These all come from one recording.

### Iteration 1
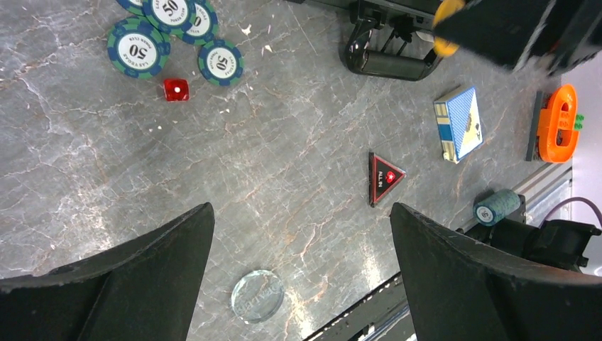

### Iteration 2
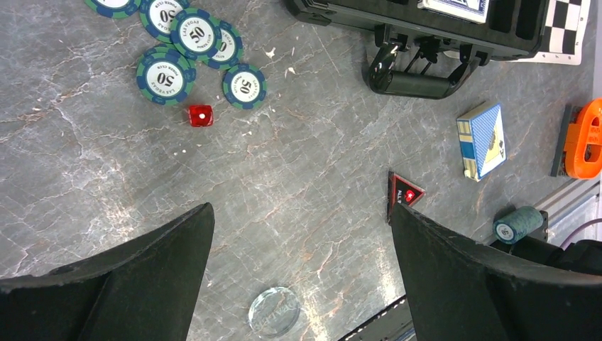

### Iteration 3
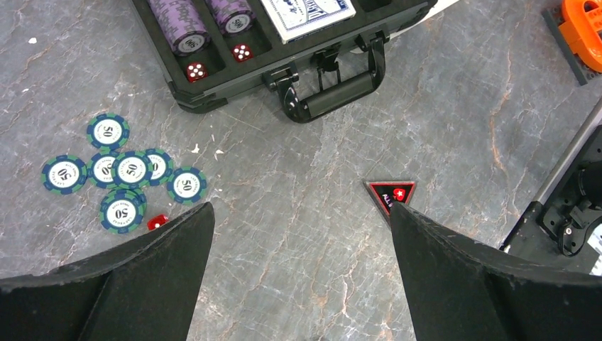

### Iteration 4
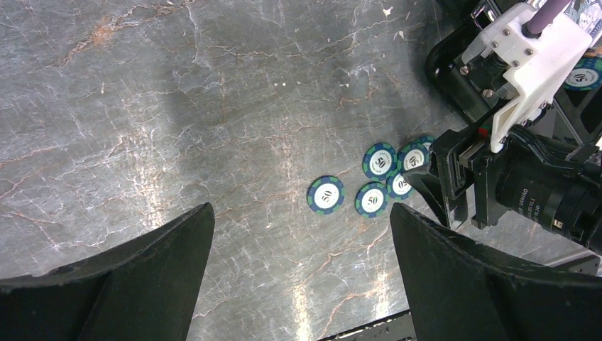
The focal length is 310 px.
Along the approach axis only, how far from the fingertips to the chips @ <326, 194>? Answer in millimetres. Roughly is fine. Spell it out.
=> Ninety-six millimetres
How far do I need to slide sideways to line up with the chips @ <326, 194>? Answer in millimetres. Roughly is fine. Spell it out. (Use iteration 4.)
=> Twenty-three millimetres right
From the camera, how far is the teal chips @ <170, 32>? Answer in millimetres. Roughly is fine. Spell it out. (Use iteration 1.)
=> Two hundred forty-seven millimetres
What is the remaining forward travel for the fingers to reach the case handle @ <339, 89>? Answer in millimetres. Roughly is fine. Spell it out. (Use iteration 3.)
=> Two hundred seventeen millimetres
